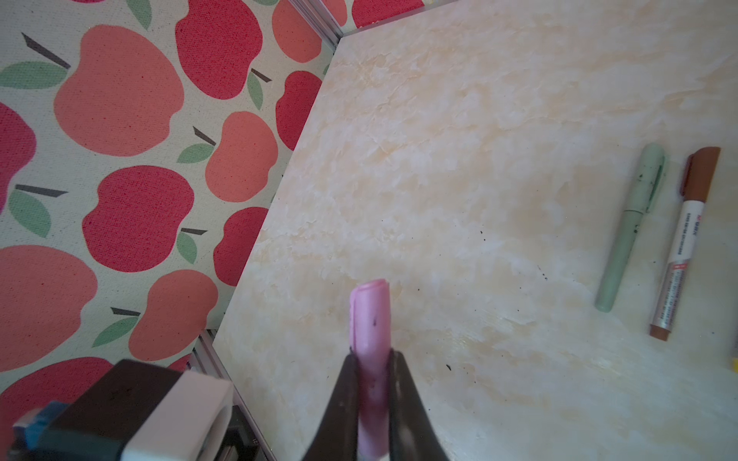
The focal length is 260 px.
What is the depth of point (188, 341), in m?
0.574
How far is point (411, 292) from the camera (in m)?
0.316
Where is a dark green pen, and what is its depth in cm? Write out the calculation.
Pixel: (652, 165)
Opposite edges: (606, 312), (659, 145)
Apparent size = sqrt((659 - 606)**2 + (312 - 145)**2) = 175 px
Real size ~ 13.8 cm
Distance = focal length * real size / apparent size = 260 * 13.8 / 175 = 20.5 cm
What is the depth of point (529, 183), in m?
0.274
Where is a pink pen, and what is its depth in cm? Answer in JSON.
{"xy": [370, 340], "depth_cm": 8.6}
